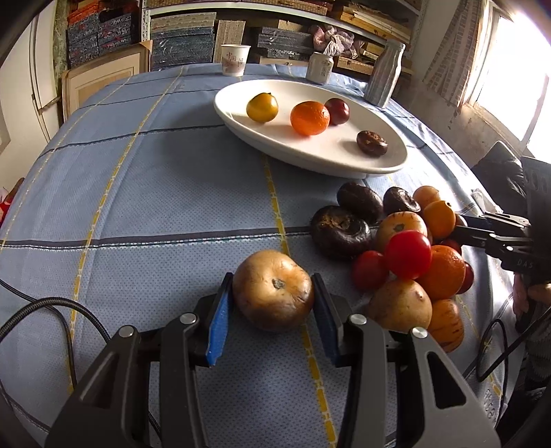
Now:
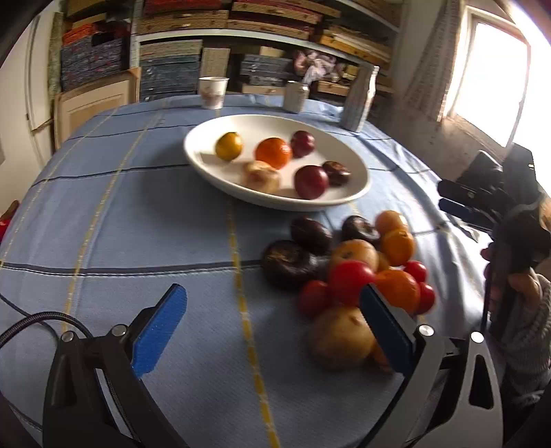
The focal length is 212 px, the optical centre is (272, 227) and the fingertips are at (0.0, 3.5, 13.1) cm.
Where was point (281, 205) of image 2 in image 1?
[329, 169]
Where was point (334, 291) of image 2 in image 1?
[389, 264]
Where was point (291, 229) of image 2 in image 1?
[338, 195]
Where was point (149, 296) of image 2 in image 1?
[179, 268]
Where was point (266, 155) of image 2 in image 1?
[304, 118]
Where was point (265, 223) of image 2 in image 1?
[309, 187]
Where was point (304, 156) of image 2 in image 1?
[339, 124]
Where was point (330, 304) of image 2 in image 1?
[386, 277]
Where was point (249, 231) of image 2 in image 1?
[292, 196]
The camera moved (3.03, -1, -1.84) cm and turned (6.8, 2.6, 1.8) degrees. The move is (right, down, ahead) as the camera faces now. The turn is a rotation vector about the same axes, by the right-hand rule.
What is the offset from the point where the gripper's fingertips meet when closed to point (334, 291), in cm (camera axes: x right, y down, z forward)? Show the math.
Same point in image 1: (389, 264)
Lens distortion: too large to triangulate
Depth by eye: about 12.3 cm
Right of the camera: about 3.8 cm
Down from the camera: about 4.0 cm
Offset = (right, down, depth) - fingertips = (3.8, 4.0, 12.3) - (0.0, 3.5, 13.1) = (3.8, 0.5, -0.8) cm
Between the fingers? maybe
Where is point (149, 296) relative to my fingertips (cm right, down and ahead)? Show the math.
Same point in image 1: (179, 268)
Lens distortion: too large to triangulate
Depth by eye: about 13.8 cm
Right of the camera: about -9.5 cm
Down from the camera: about 5.4 cm
Offset = (right, down, depth) - fingertips = (-9.5, 5.4, 13.8) - (0.0, 3.5, 13.1) = (-9.5, 1.9, 0.7) cm
Between the fingers? no
